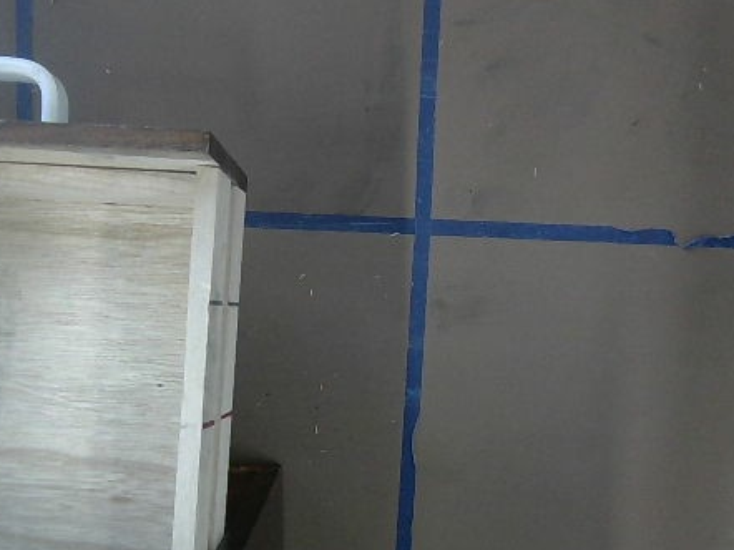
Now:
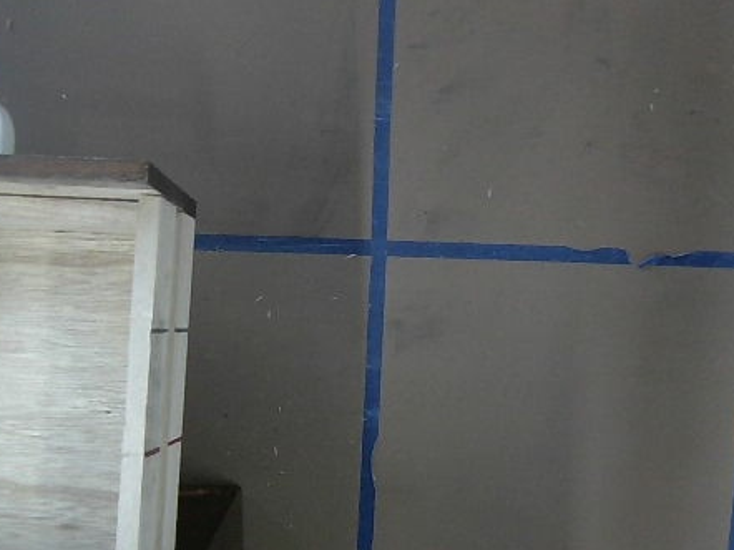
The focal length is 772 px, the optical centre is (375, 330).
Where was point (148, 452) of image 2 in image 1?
[205, 424]
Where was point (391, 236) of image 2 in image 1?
[434, 215]
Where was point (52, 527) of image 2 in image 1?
[103, 500]
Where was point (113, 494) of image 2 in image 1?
[166, 467]
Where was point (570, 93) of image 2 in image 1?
[618, 71]
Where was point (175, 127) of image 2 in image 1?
[219, 103]
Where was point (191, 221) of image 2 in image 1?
[243, 195]
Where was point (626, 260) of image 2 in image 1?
[672, 241]
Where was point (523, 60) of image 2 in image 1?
[572, 37]
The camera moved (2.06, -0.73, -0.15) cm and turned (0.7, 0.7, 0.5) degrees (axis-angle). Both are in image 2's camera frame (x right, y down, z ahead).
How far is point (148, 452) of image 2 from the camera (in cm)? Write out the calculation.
In image 1: (205, 424)
Lens distortion: small
Without the rotation = (205, 424) rotated by (-0.7, -0.7, -0.5) degrees = (196, 435)
Parallax in x = 196 - 148 = 48 px
Pixels from centre = 196 - 375 = -179 px
Depth = (focal length × move right - pixels from centre × move ahead) / parallax = (772 × 2.06 - (-179) × (-0.15)) / 48 = (1590.32 - 26.85) / 48 = 1563.47 / 48 = 32.6 cm
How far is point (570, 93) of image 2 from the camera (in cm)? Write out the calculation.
In image 1: (618, 71)
Lens distortion: small
Without the rotation = (618, 71) rotated by (-0.7, -0.7, -0.5) degrees = (605, 80)
Parallax in x = 605 - 570 = 35 px
Pixels from centre = 605 - 375 = 230 px
Depth = (focal length × move right - pixels from centre × move ahead) / parallax = (772 × 2.06 - 230 × (-0.15)) / 35 = (1590.32 - (-34.5)) / 35 = 1624.82 / 35 = 46.4 cm
